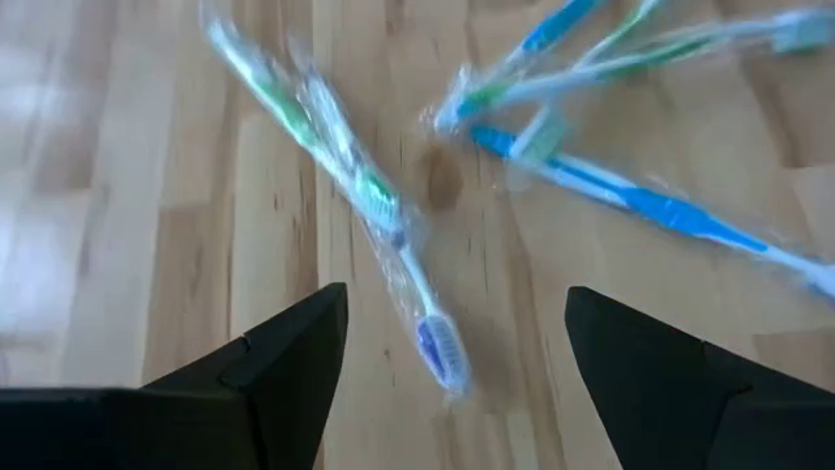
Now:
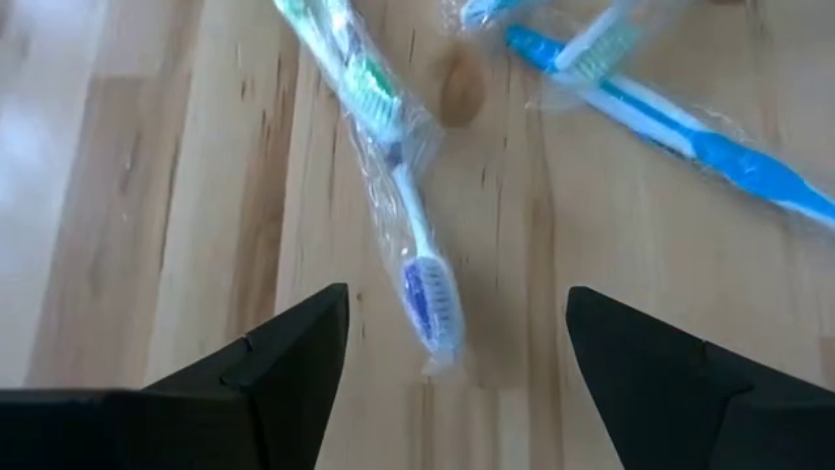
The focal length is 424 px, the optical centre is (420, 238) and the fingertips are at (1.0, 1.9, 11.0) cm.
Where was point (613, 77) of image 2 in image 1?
[558, 156]
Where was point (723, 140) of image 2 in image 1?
[648, 193]
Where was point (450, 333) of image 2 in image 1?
[459, 373]
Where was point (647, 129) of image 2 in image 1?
[589, 192]
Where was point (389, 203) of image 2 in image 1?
[399, 277]
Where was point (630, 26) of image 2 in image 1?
[560, 119]
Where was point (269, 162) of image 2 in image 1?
[302, 258]
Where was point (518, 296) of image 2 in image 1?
[510, 339]
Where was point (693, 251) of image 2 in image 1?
[643, 282]
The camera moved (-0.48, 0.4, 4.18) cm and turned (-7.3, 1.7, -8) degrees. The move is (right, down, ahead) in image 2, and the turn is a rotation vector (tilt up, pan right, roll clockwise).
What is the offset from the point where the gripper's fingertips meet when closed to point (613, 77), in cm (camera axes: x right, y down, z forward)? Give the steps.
Same point in image 1: (558, 156)
Lens distortion: small
Corrected for the turn = (558, 156) rotated by (7.3, -1.7, 8) degrees = (562, 119)
Shift in x = 562 - 613 = -51 px
Pixels from centre = 562 - 420 = 142 px
Depth = (focal length × move right - pixels from centre × move ahead) / shift = (424 × (-0.48) - 142 × 4.18) / (-51) = (-203.52 - 593.56) / (-51) = -797.08 / (-51) = 15.6 cm
Right of the camera = (x - centre x) × depth / focal length = (613 - 420) × 15.6 / 424 = 7.1 cm
Down from the camera = (y - centre y) × depth / focal length = (77 - 238) × 15.6 / 424 = -5.9 cm
Offset = (right, down, depth) - fingertips = (7.1, -5.9, 15.6) - (1.0, 1.9, 11.0) = (6.1, -7.8, 4.6) cm
Would the fingertips close on that exact spot? no
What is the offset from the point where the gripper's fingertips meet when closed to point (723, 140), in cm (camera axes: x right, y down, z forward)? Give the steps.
Same point in image 1: (648, 193)
Lens distortion: small
Corrected for the turn = (648, 193) rotated by (7.3, -1.7, 8) degrees = (644, 170)
Shift in x = 644 - 723 = -79 px
Pixels from centre = 644 - 420 = 224 px
Depth = (focal length × move right - pixels from centre × move ahead) / shift = (424 × (-0.48) - 224 × 4.18) / (-79) = (-203.52 - 936.32) / (-79) = -1139.84 / (-79) = 14.4 cm
Right of the camera = (x - centre x) × depth / focal length = (723 - 420) × 14.4 / 424 = 10.3 cm
Down from the camera = (y - centre y) × depth / focal length = (140 - 238) × 14.4 / 424 = -3.3 cm
Offset = (right, down, depth) - fingertips = (10.3, -3.3, 14.4) - (1.0, 1.9, 11.0) = (9.3, -5.2, 3.4) cm
Would the fingertips close on that exact spot? no
